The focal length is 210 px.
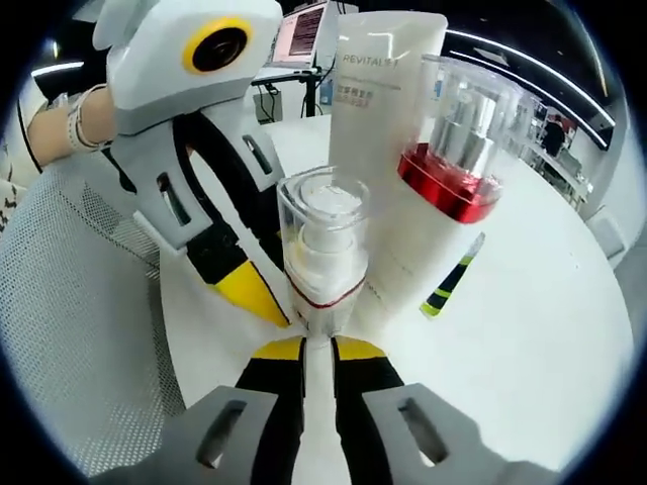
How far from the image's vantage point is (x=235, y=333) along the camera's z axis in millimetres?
144

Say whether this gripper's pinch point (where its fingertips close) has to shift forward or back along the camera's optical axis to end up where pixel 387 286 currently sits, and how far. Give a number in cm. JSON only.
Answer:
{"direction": "back", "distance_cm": 2.3}

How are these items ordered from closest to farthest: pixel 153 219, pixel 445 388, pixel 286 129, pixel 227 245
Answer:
pixel 153 219, pixel 227 245, pixel 445 388, pixel 286 129

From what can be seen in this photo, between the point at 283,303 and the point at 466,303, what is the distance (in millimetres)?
168

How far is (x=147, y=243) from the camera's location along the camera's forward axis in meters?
0.204

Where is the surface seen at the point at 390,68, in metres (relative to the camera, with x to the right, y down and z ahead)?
(0.028, -0.070, 0.061)

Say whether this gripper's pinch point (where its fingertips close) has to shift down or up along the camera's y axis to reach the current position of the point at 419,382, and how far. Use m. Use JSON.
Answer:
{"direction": "down", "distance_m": 0.047}

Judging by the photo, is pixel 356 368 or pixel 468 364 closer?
pixel 356 368

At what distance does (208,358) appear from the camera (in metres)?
0.128

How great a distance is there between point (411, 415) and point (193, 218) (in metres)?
0.110

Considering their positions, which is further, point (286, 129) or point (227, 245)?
point (286, 129)

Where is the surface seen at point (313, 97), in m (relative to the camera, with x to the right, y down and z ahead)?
(-0.024, -0.528, 0.647)

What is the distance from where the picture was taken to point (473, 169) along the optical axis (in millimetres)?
54

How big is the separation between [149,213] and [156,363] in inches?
6.36

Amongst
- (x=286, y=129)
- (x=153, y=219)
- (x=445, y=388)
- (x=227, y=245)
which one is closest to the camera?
(x=153, y=219)

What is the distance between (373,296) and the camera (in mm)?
121

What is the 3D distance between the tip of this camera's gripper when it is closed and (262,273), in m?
0.089

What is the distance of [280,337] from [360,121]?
147mm

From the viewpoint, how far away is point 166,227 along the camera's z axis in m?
0.073

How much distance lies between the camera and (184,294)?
0.535 ft

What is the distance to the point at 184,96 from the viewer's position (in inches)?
2.44

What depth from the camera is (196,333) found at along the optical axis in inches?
5.52

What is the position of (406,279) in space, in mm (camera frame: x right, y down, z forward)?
(39, 16, 91)

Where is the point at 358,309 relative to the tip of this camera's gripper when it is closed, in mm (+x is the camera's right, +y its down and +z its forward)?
(16, -7, 21)

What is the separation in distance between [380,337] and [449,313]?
70 millimetres

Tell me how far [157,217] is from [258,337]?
11.2cm
